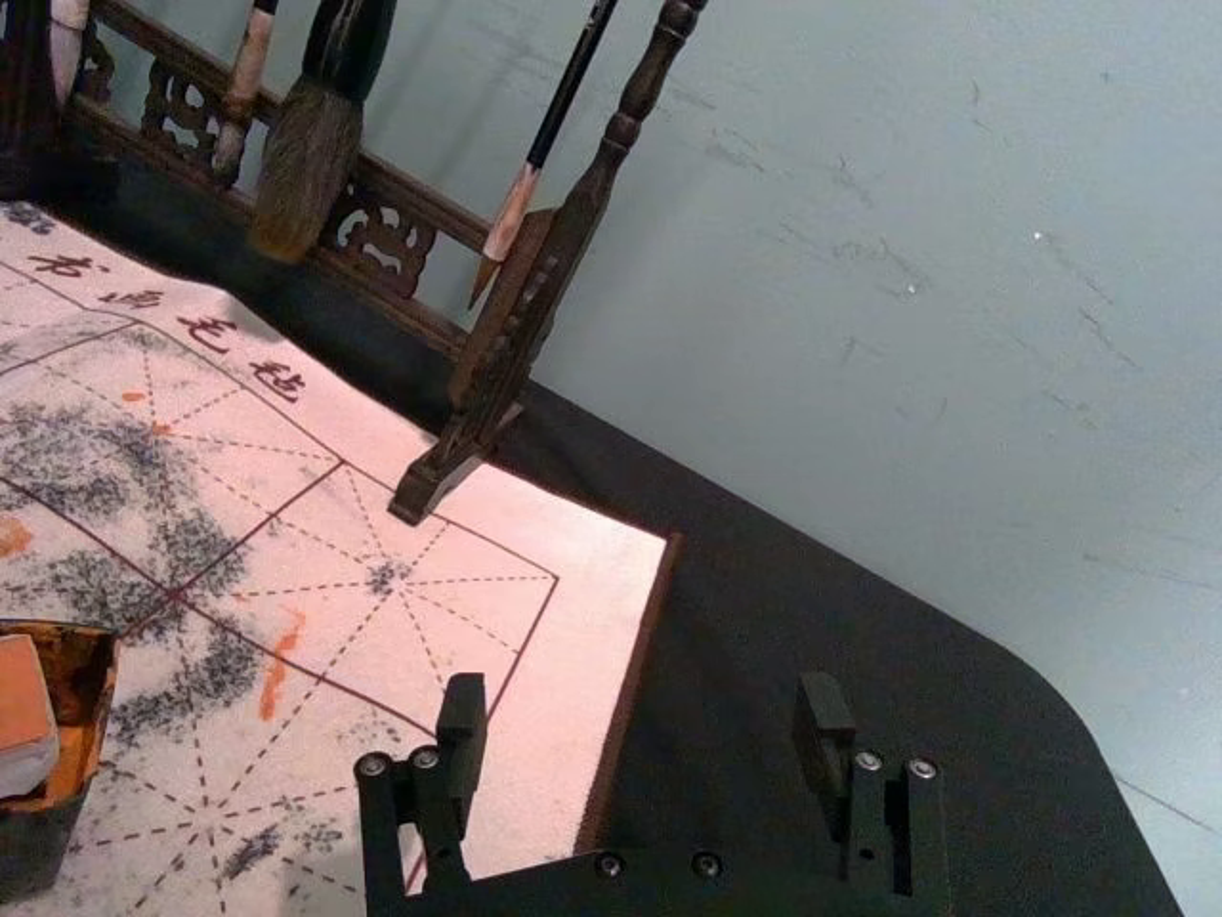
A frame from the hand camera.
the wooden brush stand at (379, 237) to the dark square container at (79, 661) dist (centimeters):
20.4
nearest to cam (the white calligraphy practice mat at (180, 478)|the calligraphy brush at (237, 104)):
white calligraphy practice mat
